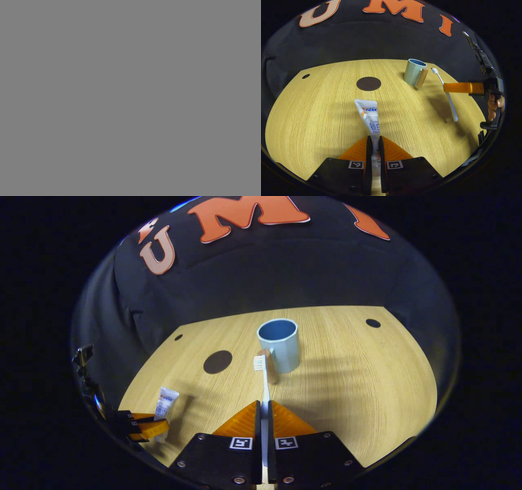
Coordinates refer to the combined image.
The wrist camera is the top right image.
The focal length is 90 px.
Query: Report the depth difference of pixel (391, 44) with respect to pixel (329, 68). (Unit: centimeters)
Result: 12.3
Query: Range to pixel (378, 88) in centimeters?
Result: 29.2
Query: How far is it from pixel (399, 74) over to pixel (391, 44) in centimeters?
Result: 32.0
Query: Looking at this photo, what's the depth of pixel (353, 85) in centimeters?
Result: 28.7
